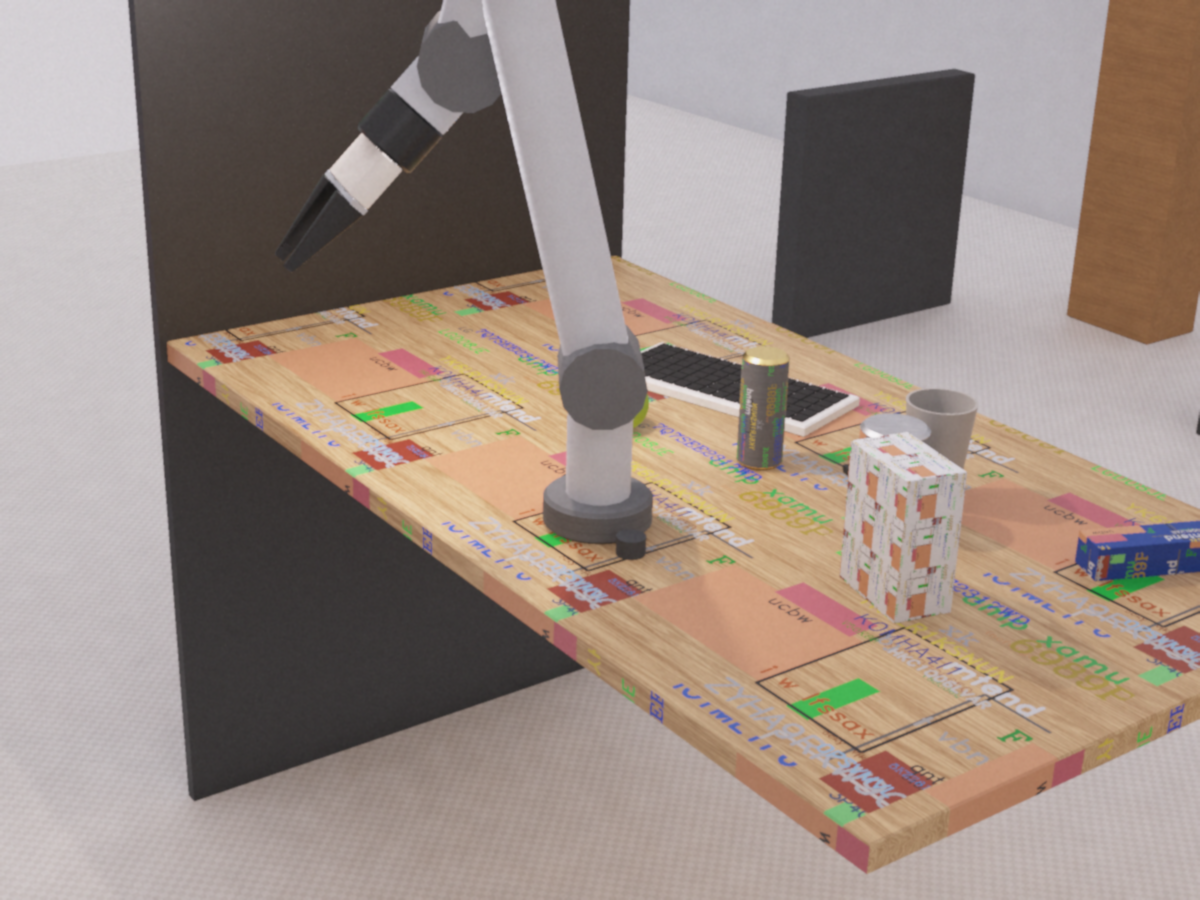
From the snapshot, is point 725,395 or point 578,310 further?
point 725,395

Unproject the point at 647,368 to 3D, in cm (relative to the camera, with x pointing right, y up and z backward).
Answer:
(6.0, 10.4, -230.0)

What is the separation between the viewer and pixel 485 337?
8.007ft

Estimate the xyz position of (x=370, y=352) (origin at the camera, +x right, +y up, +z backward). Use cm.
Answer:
(-30.2, 12.8, -237.6)

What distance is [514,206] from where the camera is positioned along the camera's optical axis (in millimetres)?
2651

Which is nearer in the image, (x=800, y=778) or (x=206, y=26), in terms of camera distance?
(x=800, y=778)

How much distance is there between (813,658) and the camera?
1.667m

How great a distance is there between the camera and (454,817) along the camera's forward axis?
265.5 cm

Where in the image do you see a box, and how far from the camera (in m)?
(902,526), 1.693 m

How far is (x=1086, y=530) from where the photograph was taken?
6.062 ft

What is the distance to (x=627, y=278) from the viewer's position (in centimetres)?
269.3

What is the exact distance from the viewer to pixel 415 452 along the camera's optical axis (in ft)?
6.821

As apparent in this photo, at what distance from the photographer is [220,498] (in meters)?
2.524

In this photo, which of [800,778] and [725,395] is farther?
[725,395]

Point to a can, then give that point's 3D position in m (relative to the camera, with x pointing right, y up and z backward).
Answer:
(762,408), at (0.182, 0.046, -2.023)

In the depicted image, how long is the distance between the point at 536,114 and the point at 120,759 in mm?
1485

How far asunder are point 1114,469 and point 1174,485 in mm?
132

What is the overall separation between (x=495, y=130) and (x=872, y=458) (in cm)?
106.0

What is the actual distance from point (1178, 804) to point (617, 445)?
1.340m
